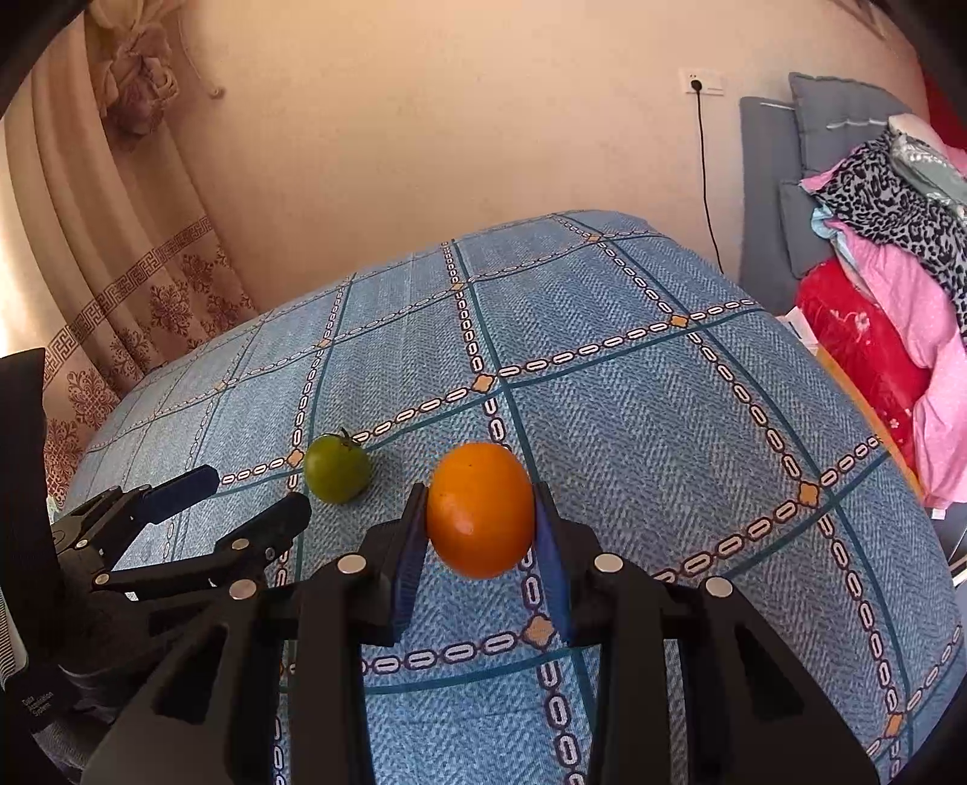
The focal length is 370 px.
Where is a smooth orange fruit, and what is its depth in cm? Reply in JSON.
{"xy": [481, 494], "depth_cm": 10.4}
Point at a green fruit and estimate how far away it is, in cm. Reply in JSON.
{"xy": [337, 467], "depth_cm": 16.6}
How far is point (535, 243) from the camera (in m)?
0.327
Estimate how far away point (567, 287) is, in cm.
24.6
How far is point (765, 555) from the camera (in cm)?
10.1
